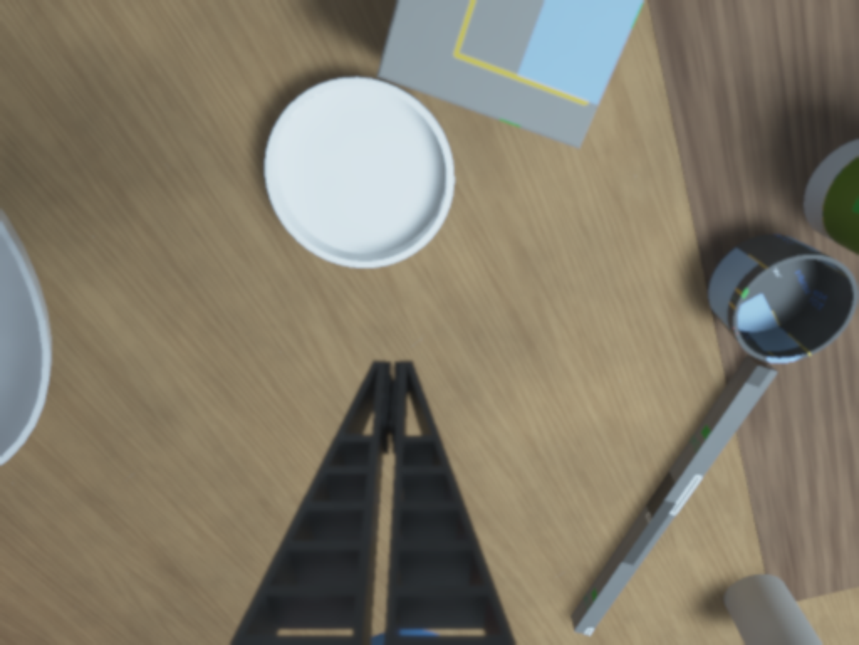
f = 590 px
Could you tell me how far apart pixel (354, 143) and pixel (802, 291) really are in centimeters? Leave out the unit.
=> 23.6
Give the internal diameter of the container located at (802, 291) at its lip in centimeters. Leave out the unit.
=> 5.2
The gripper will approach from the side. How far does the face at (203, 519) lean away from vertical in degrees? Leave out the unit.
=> 90
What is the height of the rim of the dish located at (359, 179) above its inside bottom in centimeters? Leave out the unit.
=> 1.0
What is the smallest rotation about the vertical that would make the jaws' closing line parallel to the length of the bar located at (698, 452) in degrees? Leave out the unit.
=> 71
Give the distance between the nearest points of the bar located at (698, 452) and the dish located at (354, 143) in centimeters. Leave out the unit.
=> 18.6
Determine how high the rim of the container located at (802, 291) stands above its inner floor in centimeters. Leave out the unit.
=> 2.7
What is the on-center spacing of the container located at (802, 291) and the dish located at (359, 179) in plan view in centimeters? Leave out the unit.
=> 21.0
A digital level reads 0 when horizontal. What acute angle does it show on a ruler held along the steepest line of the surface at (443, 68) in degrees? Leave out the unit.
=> 0
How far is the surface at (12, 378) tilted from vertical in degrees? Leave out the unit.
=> 47
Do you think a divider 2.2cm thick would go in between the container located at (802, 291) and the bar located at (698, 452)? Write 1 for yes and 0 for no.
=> 0
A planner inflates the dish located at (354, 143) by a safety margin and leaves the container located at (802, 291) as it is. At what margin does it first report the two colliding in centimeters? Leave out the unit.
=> 14.0
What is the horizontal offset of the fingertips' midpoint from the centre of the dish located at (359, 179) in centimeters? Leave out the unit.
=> 3.3
